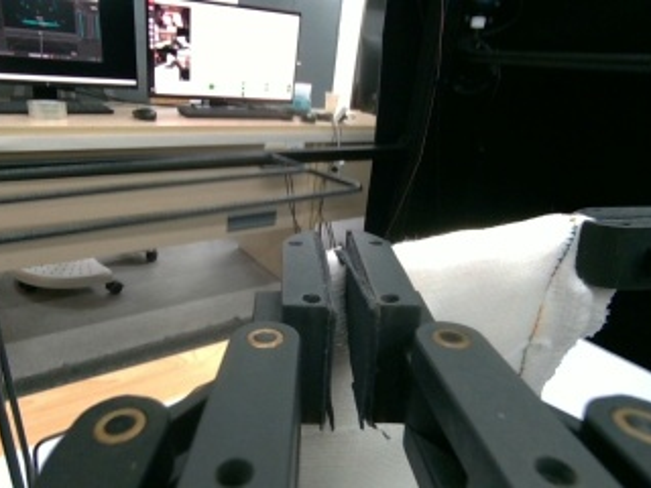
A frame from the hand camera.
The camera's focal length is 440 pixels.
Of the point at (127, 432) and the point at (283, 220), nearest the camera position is the point at (127, 432).
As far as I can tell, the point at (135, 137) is 1.26m from the camera.
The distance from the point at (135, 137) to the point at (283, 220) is 0.69m.
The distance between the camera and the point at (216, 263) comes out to 2.13m.
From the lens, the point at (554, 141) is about 1.38m away.
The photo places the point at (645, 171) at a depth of 1.21m.
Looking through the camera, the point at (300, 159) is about 1.28m away.
